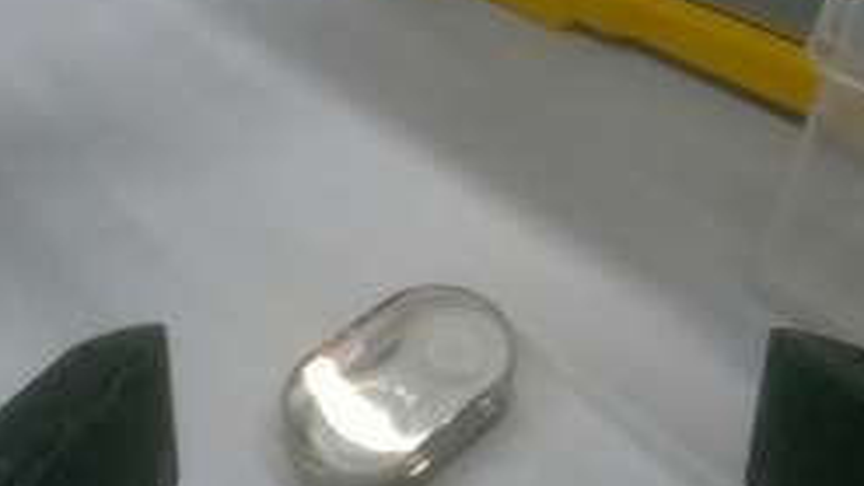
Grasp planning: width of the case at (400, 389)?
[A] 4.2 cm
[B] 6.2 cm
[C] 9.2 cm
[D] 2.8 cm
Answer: [A] 4.2 cm
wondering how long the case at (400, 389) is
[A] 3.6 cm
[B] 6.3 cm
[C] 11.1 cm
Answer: [B] 6.3 cm
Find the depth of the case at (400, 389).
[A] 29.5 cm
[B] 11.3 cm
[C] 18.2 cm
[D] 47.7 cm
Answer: [C] 18.2 cm
